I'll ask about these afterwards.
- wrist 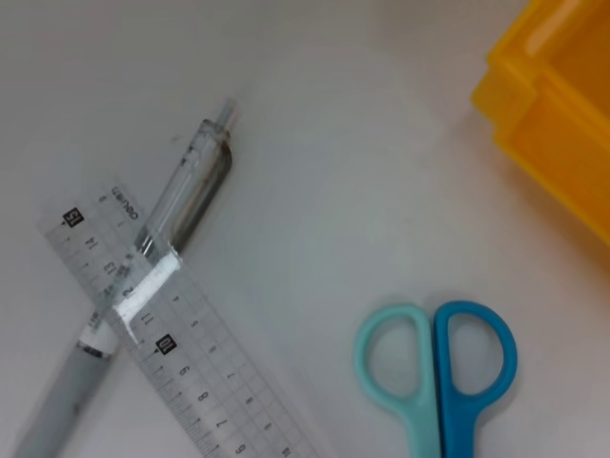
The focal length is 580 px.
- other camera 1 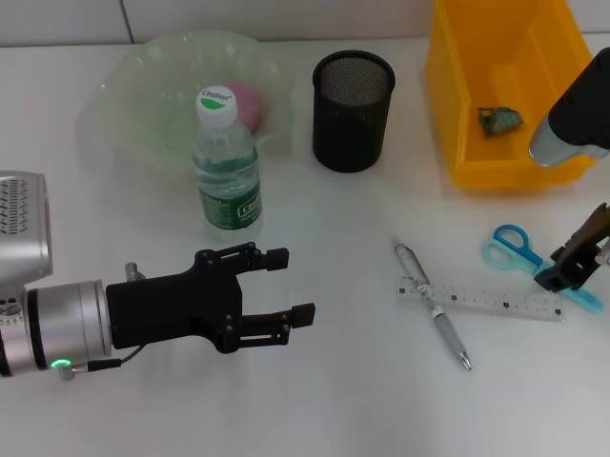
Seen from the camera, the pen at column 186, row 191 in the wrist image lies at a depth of 19.3 centimeters.
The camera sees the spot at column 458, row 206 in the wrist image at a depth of 20.3 centimeters.
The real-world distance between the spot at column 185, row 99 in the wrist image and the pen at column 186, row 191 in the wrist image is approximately 3.6 centimeters.
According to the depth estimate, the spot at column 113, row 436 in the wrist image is 18.0 centimeters from the camera.
